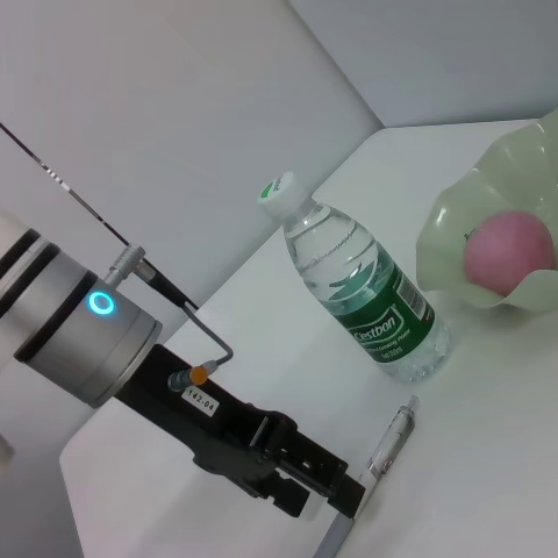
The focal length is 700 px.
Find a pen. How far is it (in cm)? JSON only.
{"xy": [385, 448], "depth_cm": 47.8}
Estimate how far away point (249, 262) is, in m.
0.931
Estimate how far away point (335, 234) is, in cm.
47.0
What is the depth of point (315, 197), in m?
0.957
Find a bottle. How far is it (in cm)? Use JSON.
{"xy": [362, 297], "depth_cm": 48.0}
